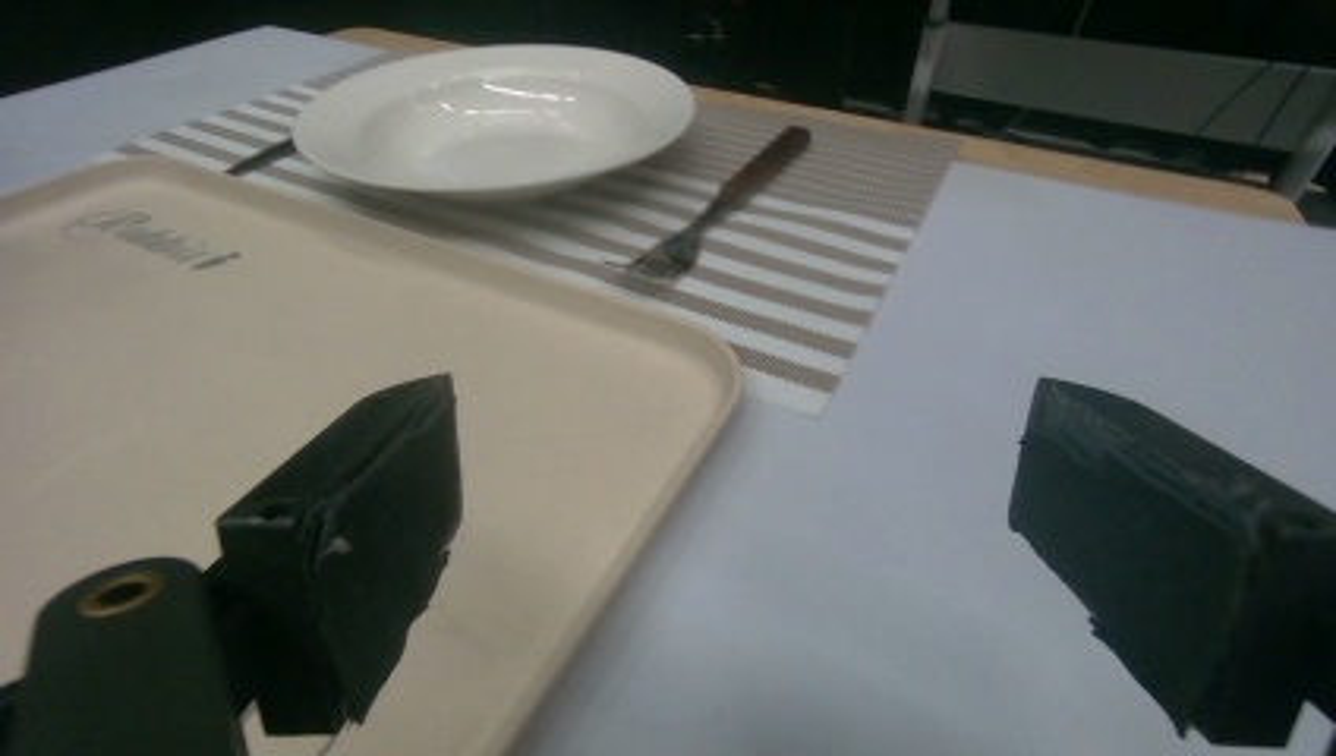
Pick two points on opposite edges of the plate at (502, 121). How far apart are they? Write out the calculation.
Actual span ≈ 20.5 cm
Edge pixels: (297, 121), (688, 121)
Apparent span = 688 - 297 = 391 px
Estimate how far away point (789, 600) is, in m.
0.188
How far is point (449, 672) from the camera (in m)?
0.171
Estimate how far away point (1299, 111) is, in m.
1.309
